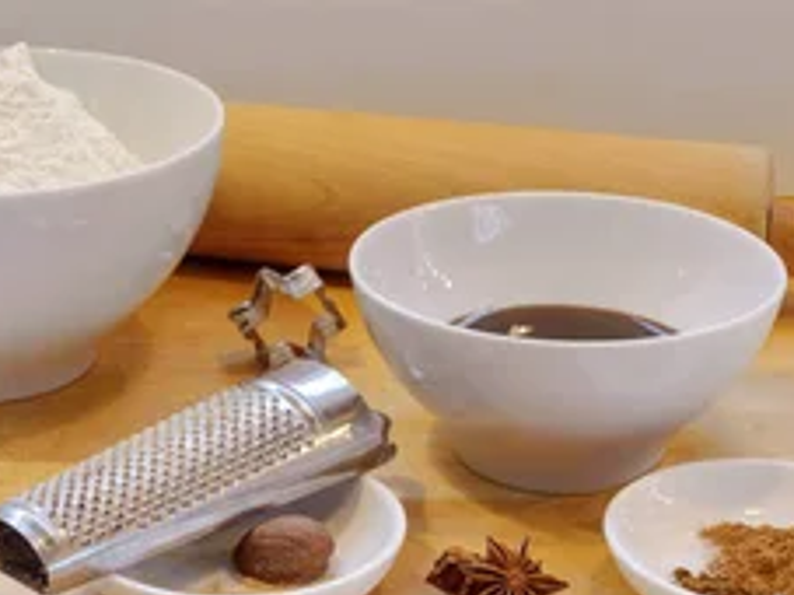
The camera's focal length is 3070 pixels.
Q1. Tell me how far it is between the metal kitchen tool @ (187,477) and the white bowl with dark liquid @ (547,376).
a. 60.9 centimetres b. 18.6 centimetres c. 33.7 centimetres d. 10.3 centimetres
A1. d

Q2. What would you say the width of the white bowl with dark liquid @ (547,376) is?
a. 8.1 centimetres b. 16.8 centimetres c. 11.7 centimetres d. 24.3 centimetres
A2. c

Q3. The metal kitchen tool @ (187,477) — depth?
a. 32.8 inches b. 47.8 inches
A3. a

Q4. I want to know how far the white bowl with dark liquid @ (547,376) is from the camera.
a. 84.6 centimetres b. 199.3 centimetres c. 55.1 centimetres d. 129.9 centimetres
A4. a

